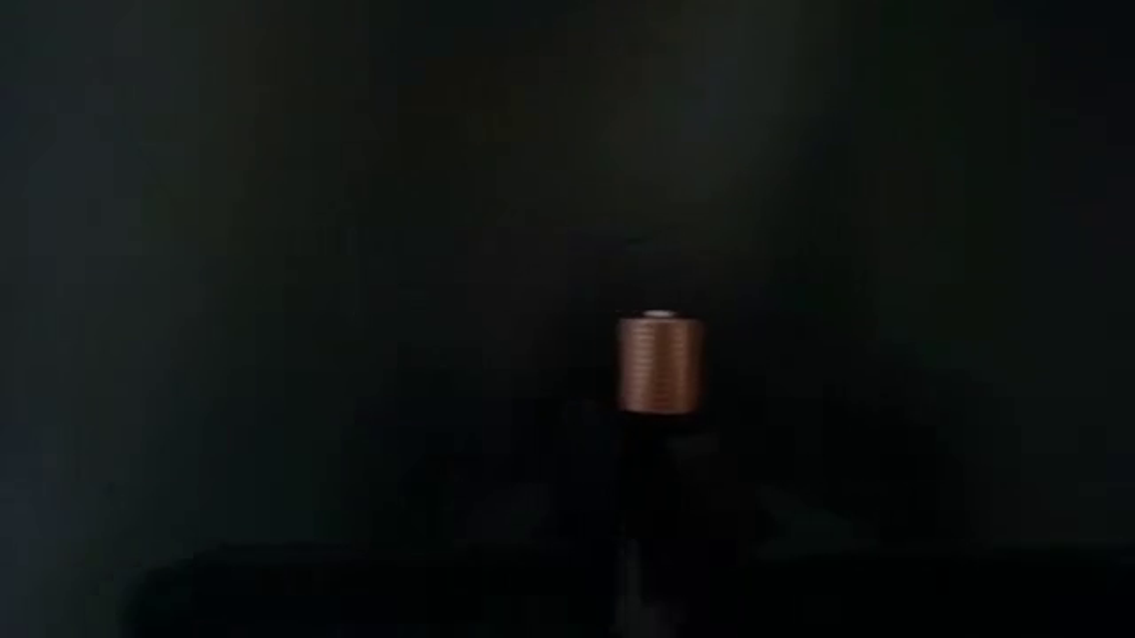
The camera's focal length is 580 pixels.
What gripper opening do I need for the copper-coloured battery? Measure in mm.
14 millimetres.
